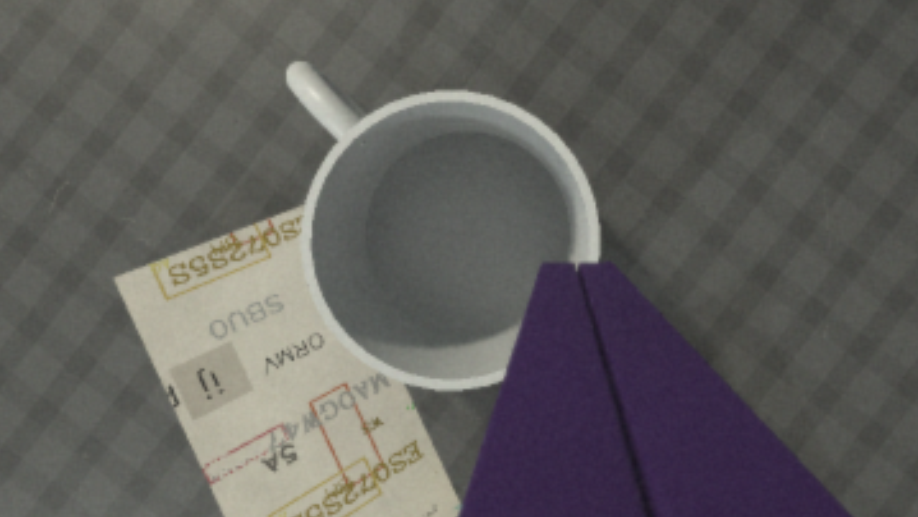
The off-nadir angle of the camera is 6 deg.
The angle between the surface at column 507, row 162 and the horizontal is 0 deg.
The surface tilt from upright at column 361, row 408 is 57 deg.
